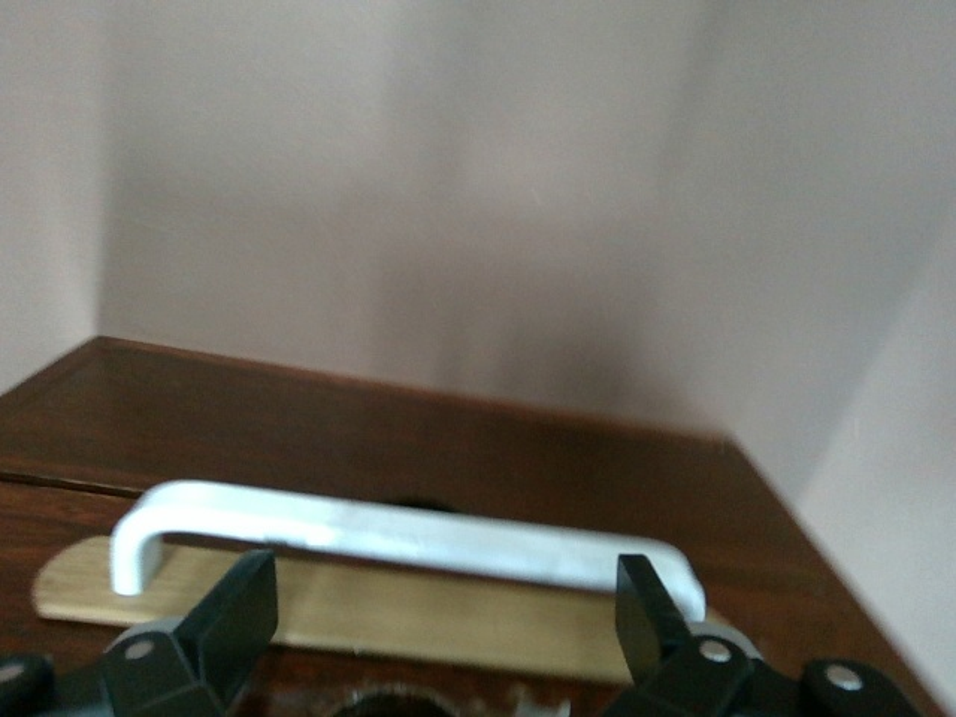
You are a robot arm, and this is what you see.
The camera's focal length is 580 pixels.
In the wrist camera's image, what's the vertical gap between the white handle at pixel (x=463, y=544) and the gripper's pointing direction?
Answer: In the gripper's frame, the white handle at pixel (x=463, y=544) sits relative to its pointing line, up or down, at 1.6 centimeters up.
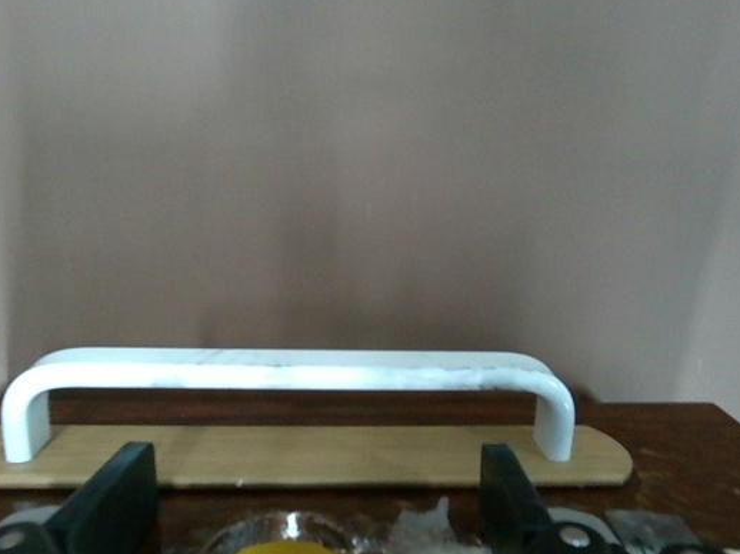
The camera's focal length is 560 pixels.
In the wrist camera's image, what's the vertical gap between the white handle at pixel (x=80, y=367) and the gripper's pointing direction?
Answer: In the gripper's frame, the white handle at pixel (x=80, y=367) sits relative to its pointing line, up or down, at 2.6 centimeters up.
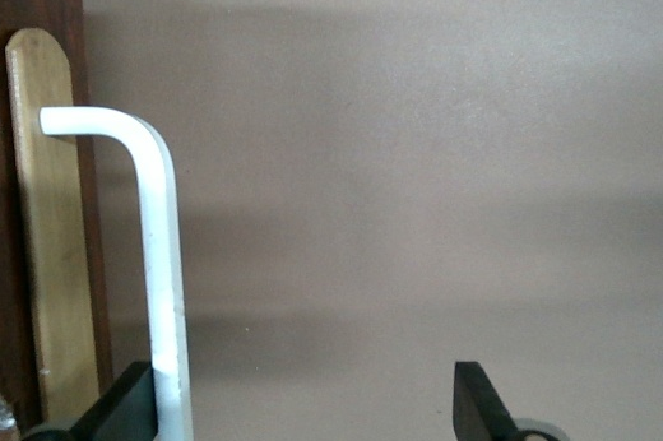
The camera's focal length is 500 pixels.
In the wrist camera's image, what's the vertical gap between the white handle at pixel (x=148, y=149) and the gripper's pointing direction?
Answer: In the gripper's frame, the white handle at pixel (x=148, y=149) sits relative to its pointing line, up or down, at 8.1 centimeters up.
